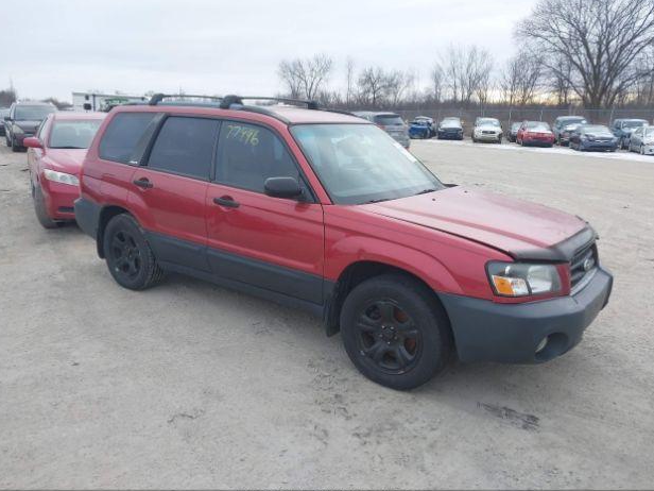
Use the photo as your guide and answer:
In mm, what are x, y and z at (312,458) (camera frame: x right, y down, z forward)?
(-76, 1129, 2769)

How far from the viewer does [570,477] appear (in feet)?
8.65

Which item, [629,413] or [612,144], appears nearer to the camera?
[629,413]

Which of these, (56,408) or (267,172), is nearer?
(56,408)

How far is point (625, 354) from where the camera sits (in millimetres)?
3919

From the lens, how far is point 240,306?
15.8 ft

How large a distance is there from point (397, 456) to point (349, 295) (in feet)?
3.55

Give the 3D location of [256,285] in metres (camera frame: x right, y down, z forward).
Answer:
(-0.55, 0.31, 4.07)

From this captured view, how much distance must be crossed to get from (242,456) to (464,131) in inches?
1685

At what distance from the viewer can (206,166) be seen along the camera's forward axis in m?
4.33

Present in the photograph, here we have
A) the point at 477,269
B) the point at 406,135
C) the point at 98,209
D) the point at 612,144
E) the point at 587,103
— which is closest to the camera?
the point at 477,269

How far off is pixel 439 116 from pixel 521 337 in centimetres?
4941

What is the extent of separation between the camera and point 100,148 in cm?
534

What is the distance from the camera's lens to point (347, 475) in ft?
8.68

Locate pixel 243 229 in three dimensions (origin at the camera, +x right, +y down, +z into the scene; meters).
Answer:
(-0.64, -0.13, 4.01)

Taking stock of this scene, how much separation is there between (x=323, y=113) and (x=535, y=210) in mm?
2002

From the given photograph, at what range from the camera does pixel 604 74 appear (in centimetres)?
4498

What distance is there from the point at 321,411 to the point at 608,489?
1.57m

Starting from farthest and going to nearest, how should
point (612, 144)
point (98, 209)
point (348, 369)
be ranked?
point (612, 144), point (98, 209), point (348, 369)

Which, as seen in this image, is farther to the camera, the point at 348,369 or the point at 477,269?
the point at 348,369

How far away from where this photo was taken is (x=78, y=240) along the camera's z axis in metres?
7.13

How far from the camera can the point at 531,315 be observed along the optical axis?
2.91m

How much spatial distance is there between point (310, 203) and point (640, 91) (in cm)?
5415
